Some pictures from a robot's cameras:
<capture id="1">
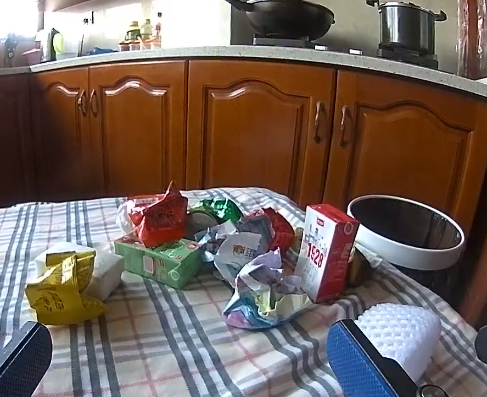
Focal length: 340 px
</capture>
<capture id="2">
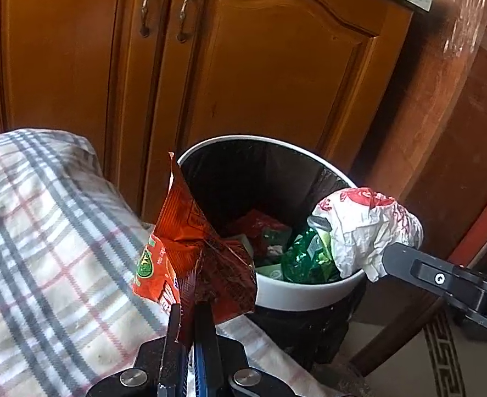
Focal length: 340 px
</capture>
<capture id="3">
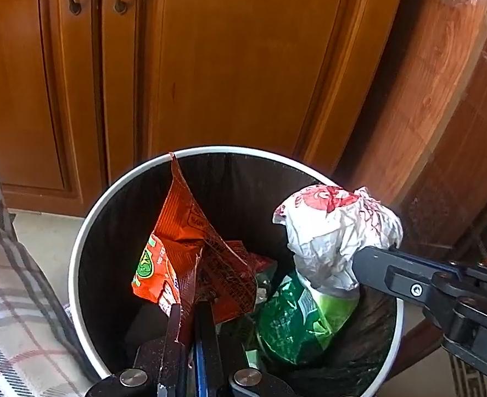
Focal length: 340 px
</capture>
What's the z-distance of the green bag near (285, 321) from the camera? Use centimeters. 24.3 centimetres
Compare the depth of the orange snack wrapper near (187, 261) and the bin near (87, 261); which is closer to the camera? the orange snack wrapper
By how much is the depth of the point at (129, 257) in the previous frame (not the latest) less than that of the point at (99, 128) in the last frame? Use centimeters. 34.8 centimetres
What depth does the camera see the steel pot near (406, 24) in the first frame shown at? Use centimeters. 87.4 centimetres
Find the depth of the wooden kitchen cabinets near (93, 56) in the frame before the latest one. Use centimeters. 59.0 centimetres
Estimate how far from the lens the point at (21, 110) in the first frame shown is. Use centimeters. 128.7 centimetres
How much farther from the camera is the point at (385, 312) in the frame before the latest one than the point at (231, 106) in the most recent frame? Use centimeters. 31.1 centimetres
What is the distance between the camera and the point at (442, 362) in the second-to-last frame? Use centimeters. 82.4 centimetres
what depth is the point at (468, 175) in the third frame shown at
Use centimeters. 48.7 centimetres
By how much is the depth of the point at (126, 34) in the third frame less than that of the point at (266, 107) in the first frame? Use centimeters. 47.8 centimetres
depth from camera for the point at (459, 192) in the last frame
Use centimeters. 50.9 centimetres
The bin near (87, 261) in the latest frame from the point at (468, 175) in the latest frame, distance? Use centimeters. 57.4 centimetres
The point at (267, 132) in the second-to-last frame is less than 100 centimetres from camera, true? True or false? true
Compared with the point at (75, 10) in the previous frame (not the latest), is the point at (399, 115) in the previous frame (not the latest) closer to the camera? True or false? false
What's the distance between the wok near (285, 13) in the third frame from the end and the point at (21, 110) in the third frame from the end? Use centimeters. 120.7 centimetres
